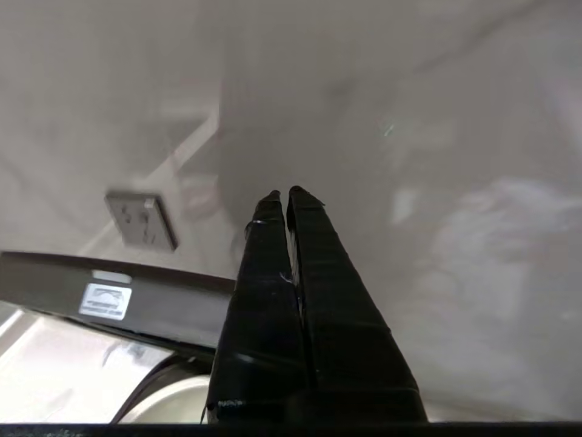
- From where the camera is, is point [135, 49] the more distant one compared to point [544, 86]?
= yes
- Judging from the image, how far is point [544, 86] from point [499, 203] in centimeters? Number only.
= 10.7
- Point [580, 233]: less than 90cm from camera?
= yes
